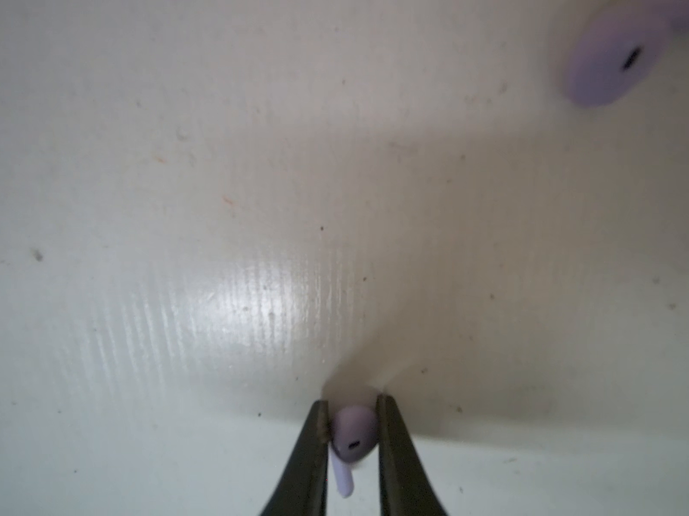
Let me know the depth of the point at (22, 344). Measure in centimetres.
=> It's 10.2 centimetres away.
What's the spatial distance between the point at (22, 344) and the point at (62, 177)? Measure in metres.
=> approx 0.061 metres
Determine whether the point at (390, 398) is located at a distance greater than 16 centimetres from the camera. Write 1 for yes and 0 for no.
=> 0
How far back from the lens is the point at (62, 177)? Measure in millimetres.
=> The point at (62, 177) sits about 82 millimetres away.
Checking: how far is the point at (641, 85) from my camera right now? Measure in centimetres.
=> Maybe 6.3 centimetres.
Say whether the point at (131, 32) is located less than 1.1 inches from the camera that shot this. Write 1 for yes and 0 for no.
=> 0
